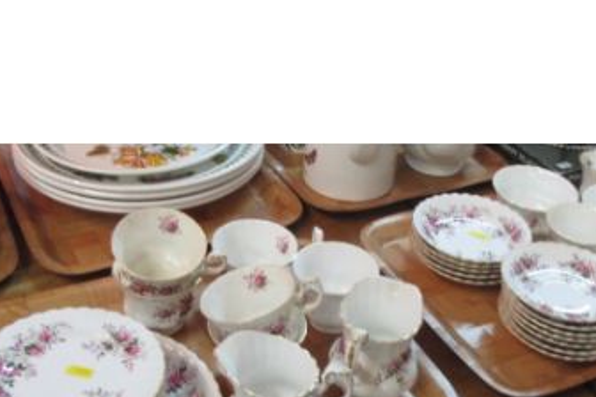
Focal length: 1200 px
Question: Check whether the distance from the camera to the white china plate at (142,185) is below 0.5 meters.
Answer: no

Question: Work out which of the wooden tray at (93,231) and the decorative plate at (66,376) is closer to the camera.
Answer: the decorative plate

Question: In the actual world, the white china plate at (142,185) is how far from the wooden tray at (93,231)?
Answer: around 0.07 meters

